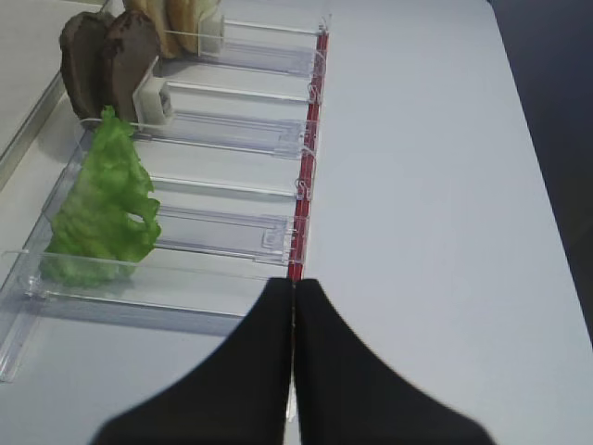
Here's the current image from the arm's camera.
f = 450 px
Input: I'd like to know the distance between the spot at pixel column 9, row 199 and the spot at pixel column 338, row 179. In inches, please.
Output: roughly 11.3in
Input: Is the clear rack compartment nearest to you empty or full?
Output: mostly empty
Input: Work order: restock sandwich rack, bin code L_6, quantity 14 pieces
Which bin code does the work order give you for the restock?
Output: L_6
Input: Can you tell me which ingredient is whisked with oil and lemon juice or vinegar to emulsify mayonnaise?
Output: egg yolk
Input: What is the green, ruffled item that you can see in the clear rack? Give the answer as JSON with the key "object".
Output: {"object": "lettuce"}
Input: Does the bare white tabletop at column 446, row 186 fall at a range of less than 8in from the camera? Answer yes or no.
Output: No.
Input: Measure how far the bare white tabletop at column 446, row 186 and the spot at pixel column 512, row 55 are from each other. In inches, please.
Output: Around 20.3in, point to point.
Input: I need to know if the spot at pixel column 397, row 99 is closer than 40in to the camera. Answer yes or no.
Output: Yes.
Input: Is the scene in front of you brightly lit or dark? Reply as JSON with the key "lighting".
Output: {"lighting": "bright"}
